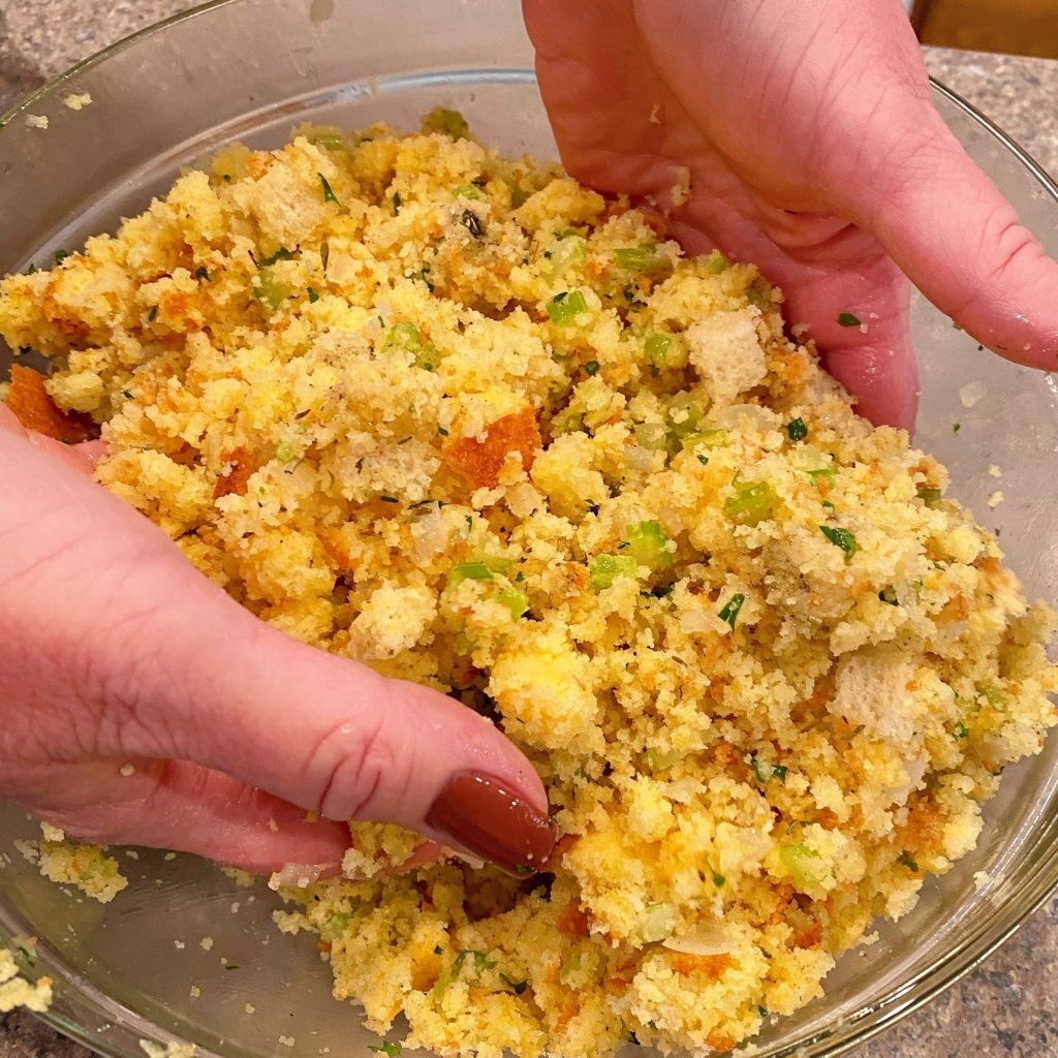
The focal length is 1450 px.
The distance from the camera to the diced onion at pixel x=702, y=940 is 8 inches.
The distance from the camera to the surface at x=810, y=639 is 8 inches.
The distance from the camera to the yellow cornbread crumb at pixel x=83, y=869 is 9 inches.
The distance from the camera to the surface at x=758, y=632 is 8 inches.
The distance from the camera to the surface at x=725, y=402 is 9 inches.
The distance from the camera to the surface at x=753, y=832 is 8 inches.
